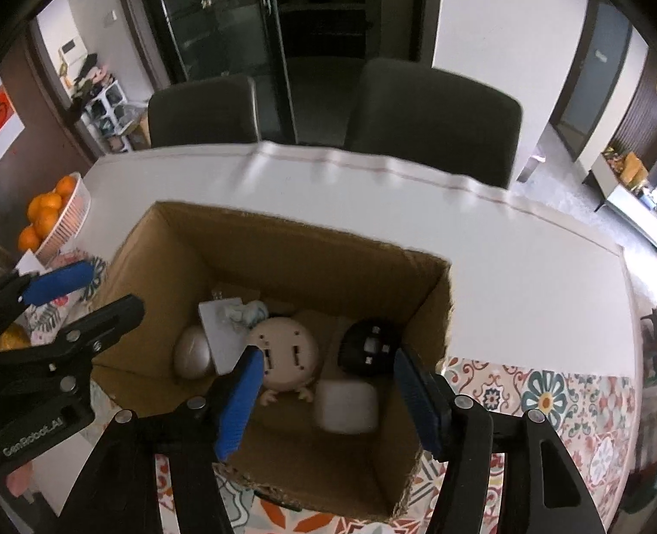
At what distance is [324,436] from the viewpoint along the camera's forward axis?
21.9 cm

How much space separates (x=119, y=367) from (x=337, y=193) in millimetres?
349

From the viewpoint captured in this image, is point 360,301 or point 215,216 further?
point 360,301

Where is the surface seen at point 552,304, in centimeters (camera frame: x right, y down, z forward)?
(32.3, 4.8, 27.7)

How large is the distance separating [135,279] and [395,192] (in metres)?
0.35

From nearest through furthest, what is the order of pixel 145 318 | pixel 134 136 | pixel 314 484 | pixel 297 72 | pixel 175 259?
pixel 314 484 → pixel 145 318 → pixel 175 259 → pixel 134 136 → pixel 297 72

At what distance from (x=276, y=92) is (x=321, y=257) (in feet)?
4.83

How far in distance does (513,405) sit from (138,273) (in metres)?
0.41

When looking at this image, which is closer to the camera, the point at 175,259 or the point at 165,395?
the point at 165,395

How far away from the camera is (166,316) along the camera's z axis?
22.9 cm

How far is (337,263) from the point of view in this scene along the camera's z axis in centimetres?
18.5

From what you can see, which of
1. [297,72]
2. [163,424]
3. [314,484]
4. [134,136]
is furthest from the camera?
[297,72]

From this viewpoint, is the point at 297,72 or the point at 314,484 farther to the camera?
the point at 297,72

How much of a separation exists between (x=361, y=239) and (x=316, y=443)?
192mm

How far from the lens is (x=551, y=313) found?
0.889ft

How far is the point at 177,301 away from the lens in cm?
24.4

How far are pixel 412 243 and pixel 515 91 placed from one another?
1.12 metres

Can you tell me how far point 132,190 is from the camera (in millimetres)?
439

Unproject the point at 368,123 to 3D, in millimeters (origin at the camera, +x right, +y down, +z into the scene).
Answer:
(89, -319, 523)

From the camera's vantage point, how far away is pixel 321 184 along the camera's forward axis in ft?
1.28

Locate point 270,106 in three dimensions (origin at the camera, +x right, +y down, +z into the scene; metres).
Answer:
(-0.346, -0.965, 1.349)

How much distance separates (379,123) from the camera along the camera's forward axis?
51.4cm

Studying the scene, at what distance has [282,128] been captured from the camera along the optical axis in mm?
1475
